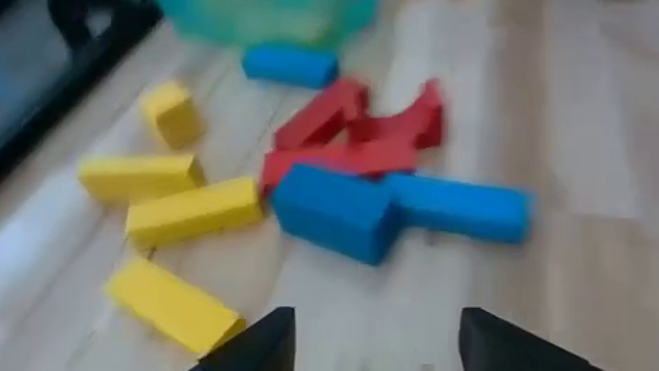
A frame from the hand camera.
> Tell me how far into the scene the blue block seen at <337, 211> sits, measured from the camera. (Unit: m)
0.222 m
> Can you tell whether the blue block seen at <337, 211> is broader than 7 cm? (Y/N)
N
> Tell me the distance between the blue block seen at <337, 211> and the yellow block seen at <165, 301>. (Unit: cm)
9.4 cm
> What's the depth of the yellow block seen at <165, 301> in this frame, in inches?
8.7 in
